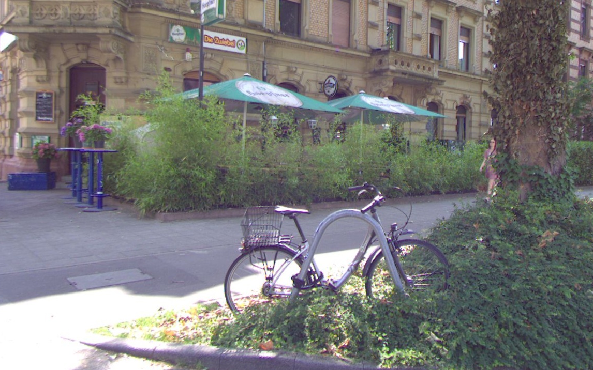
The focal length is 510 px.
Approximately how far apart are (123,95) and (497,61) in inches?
455

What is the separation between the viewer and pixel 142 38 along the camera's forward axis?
48.2 feet

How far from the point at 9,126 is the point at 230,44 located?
26.1 ft

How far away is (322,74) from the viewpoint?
62.8ft

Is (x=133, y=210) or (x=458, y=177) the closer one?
(x=133, y=210)

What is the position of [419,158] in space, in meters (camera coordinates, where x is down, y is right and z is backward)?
(-0.69, 3.34, -13.75)

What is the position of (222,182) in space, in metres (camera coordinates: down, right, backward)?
(-0.05, -1.46, -10.36)

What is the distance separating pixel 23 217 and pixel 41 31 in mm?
6321

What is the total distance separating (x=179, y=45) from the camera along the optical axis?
15401 mm

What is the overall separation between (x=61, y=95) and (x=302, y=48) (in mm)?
8100

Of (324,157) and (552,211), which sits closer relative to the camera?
(552,211)

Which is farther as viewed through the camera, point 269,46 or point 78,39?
point 269,46

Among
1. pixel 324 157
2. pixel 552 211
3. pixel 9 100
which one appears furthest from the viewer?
pixel 9 100

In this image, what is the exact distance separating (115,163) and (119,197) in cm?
77

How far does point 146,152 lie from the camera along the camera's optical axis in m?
10.9

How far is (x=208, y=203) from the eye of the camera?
9.92 metres

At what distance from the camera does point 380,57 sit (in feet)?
66.1

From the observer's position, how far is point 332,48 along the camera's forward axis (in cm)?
1916

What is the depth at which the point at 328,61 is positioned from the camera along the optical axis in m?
19.3

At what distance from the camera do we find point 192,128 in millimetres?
9859

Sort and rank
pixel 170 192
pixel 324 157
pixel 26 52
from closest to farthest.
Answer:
pixel 170 192, pixel 324 157, pixel 26 52

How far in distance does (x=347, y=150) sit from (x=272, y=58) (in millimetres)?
7055

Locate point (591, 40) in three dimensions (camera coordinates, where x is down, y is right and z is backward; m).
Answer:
(-9.36, 19.89, -33.34)
